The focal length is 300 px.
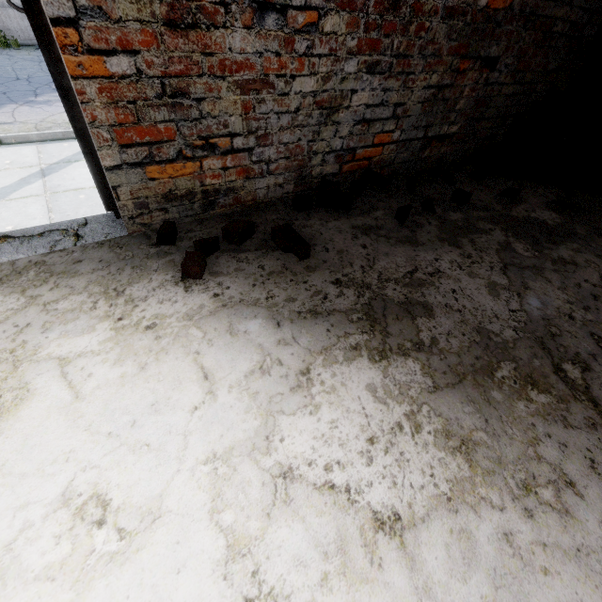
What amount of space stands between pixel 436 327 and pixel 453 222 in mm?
1194

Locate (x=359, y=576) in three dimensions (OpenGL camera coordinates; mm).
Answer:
(171, -799, -874)

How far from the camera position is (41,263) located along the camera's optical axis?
5.27 feet

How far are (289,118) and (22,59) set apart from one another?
12347mm

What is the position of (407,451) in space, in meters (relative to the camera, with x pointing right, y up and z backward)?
(0.40, -0.57, -1.13)

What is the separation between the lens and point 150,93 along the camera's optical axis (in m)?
1.46

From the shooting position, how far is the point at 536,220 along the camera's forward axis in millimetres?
2521

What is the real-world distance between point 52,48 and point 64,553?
1943 mm

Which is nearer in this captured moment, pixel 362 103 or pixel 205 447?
pixel 205 447

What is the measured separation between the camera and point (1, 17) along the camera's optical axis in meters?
9.80

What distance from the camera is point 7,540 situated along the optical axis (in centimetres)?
85

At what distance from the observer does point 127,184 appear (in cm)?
167

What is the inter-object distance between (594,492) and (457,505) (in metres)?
0.54

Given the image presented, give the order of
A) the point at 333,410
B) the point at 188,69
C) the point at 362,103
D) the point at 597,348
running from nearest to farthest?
1. the point at 333,410
2. the point at 188,69
3. the point at 597,348
4. the point at 362,103

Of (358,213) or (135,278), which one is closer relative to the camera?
(135,278)

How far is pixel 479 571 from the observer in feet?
2.98

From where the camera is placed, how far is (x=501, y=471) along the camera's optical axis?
1.11 m

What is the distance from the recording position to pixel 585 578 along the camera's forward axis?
0.92 metres

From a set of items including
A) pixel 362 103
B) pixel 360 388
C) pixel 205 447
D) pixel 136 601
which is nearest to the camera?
pixel 136 601

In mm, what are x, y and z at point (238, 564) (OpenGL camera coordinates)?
(-180, -758, -865)

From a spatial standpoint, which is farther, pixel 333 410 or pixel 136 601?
pixel 333 410

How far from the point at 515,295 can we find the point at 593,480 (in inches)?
39.7

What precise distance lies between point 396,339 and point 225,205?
1438 millimetres
